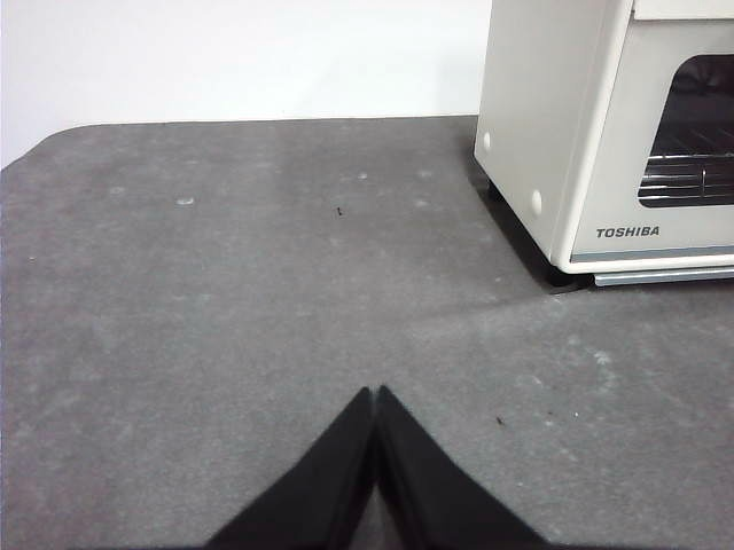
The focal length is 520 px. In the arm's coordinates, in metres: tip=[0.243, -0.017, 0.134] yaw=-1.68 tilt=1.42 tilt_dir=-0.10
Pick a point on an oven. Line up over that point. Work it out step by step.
Oven: at (574, 127)
Where the gripper would land: below the image
Offset right in the image ≈ 0.114 m
Offset up in the image ≈ 0.215 m
Image right, in the arm's axes = (cos(yaw), sin(yaw)) = (cos(-1.68), sin(-1.68)) = (-0.109, -0.994)
Image up, in the arm's axes = (-sin(yaw), cos(yaw)) = (0.994, -0.109)
Move = offset right × image right + offset up × image up = 0.114 × (-0.109, -0.994) + 0.215 × (0.994, -0.109) = (0.201, -0.137) m
Target = tip + move = (0.243, -0.017) + (0.201, -0.137) = (0.444, -0.154) m
Length of the move = √(0.201² + (-0.137)²) = 0.243 m
Lined up to begin with (within 0.02 m)? 0.243 ≥ 0.02, so no
